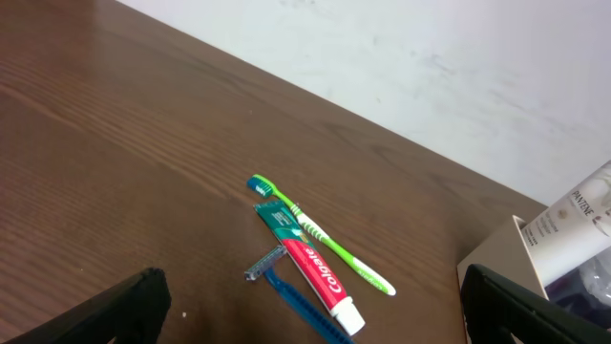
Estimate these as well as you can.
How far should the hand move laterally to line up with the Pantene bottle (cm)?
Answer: 21.4 cm right
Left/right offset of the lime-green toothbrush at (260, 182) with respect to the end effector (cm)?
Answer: 5.1 cm left
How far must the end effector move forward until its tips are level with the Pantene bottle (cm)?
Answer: 13.4 cm
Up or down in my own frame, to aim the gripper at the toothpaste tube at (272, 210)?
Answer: down
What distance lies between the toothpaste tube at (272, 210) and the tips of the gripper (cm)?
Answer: 21.5 cm
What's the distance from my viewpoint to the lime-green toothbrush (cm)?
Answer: 33.7 cm
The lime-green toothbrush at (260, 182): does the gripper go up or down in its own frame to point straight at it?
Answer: down
